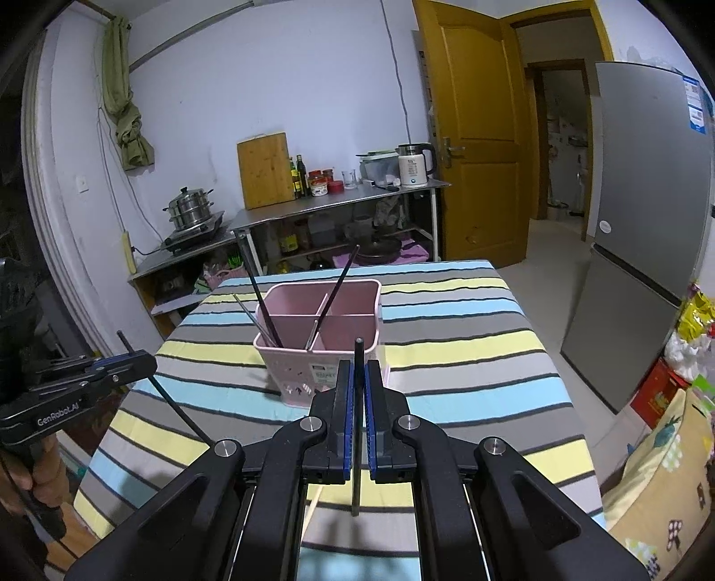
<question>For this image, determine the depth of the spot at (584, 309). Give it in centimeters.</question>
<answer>90.9</answer>
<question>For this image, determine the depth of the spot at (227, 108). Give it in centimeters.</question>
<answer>123.6</answer>
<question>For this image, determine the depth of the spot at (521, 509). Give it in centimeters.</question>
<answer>3.8</answer>
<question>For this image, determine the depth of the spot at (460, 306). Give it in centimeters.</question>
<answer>47.1</answer>
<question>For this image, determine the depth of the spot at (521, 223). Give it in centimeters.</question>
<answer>176.7</answer>
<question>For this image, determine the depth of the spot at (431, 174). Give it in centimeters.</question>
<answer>140.3</answer>
